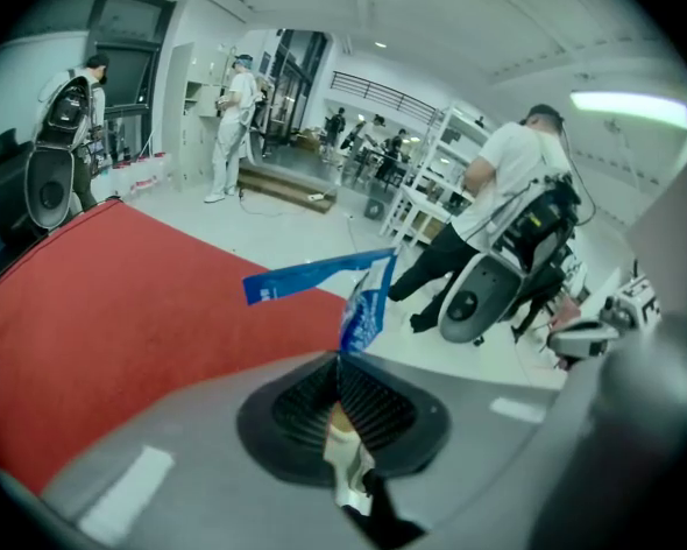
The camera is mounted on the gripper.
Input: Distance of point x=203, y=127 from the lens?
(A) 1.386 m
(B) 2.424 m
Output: A
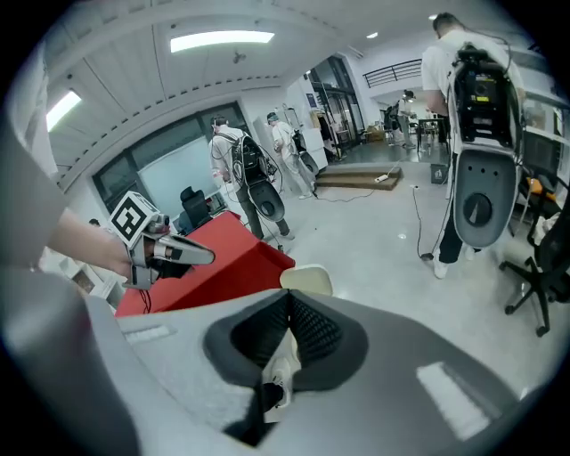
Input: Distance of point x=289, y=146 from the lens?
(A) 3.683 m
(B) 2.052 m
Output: B
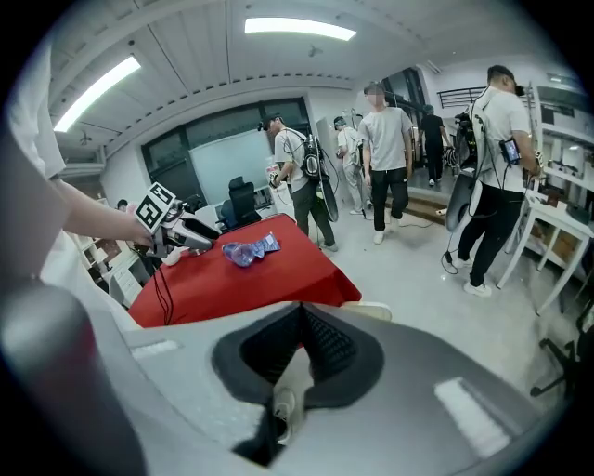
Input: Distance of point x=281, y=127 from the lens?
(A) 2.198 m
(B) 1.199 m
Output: B
